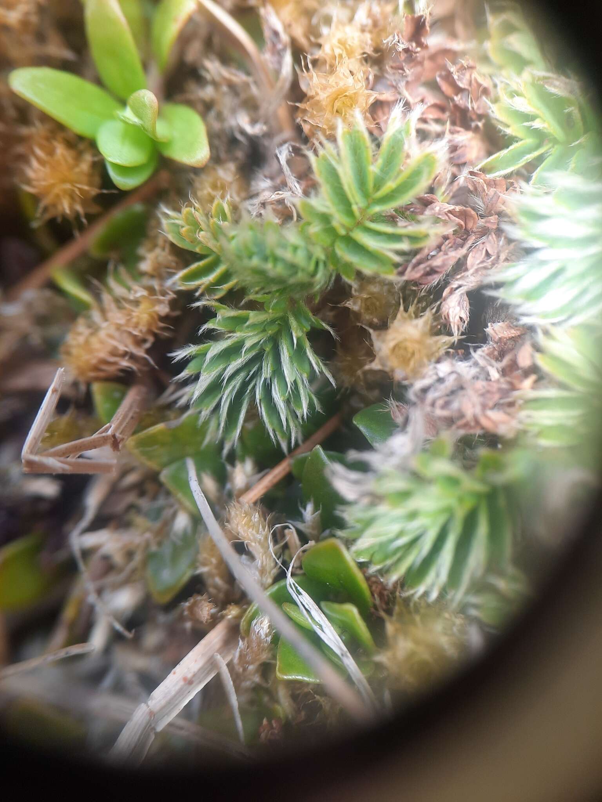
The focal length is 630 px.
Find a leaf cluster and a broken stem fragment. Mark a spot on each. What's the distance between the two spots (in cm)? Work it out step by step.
Leaf cluster: pixel (437, 521), depth ≈ 2.2 cm
Broken stem fragment: pixel (278, 613), depth ≈ 2.3 cm
Gap across the image ≈ 0.7 cm
Depth gap = 2.3 - 2.2 = 0.1 cm
Straight-line distance = sqrt(gap across the image^2 + depth gap^2) = sqrt(0.7^2 + 0.1^2) = 0.7 cm
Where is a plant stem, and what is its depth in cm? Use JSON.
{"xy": [85, 237], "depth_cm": 3.2}
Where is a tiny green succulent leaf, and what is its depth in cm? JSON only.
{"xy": [65, 98], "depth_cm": 2.8}
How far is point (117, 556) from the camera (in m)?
0.031
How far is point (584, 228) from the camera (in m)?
0.024
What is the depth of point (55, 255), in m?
0.033
